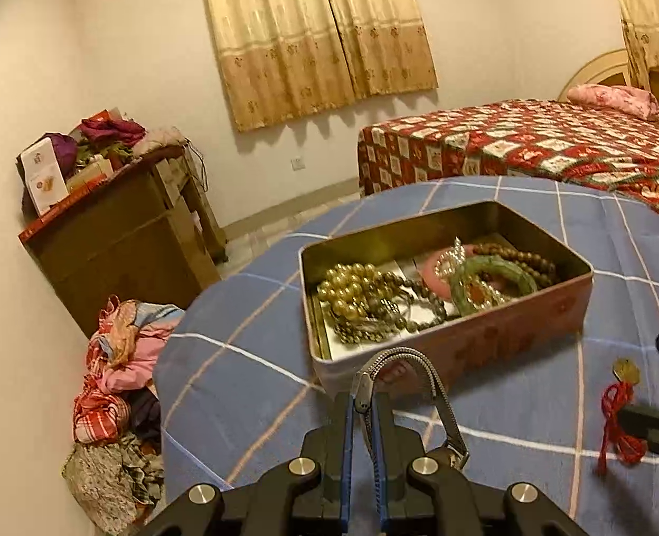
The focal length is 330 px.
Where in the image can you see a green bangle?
[492,282]

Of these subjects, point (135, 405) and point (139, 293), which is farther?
point (139, 293)

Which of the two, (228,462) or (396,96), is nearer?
(228,462)

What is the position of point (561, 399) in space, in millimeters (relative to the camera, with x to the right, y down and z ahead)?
(141, 75, 149)

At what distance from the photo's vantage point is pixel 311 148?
7.476 ft

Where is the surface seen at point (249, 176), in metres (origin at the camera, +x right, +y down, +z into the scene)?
(-0.576, -0.664, 2.236)

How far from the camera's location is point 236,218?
2.34 meters

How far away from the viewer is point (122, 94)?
1.64m

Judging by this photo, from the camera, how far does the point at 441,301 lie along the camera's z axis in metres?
0.25

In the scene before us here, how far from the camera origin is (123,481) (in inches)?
25.53

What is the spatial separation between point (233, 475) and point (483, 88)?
3.15 m

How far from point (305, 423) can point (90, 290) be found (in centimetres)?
124.7

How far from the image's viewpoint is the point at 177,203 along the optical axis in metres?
1.18

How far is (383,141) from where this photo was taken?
1268 millimetres

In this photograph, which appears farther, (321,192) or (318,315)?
(321,192)

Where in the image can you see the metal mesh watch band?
(408,363)

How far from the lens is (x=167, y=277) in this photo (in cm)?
112.0

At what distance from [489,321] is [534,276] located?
0.275 feet

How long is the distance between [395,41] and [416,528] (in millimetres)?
2633
